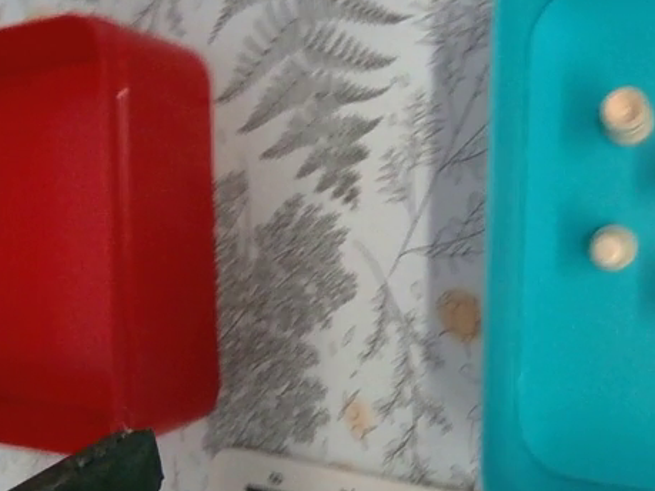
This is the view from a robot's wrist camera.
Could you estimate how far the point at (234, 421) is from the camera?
Roughly 0.305 meters.

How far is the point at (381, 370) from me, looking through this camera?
Roughly 0.264 meters.

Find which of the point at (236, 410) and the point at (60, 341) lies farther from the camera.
The point at (60, 341).

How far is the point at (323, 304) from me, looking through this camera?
Roughly 0.278 meters.

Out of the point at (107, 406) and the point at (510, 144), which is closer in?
The point at (510, 144).

